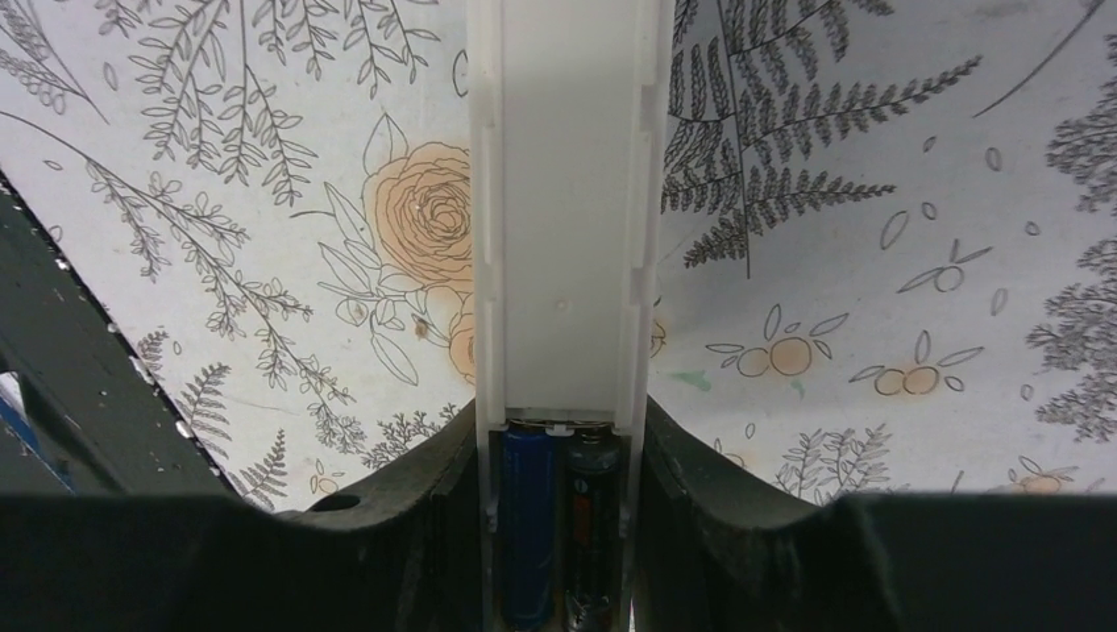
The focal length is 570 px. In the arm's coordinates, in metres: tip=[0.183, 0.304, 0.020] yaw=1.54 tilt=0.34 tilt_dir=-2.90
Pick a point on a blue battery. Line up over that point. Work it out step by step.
Blue battery: pixel (524, 526)
Where the gripper would land: (560, 392)
Gap right in the picture ≈ 0.000 m
Gap up in the picture ≈ 0.012 m, ignoring height (the point only appears below the landing spot because of the viewpoint)
Picture right, in the arm's axes = (cos(yaw), sin(yaw)) = (cos(1.54), sin(1.54)) = (0.031, 1.000)
Picture up, in the arm's axes = (-sin(yaw), cos(yaw)) = (-1.000, 0.031)
Move = gap right × picture right + gap up × picture up = 0.000 × (0.031, 1.000) + 0.012 × (-1.000, 0.031) = (-0.012, 0.000) m
New position = tip + move = (0.183, 0.304) + (-0.012, 0.000) = (0.171, 0.304) m
Distance to move = √((-0.012)² + 0.000²) = 0.012 m
Lined up before the move (within 0.02 m)? 0.012 < 0.02, so yes
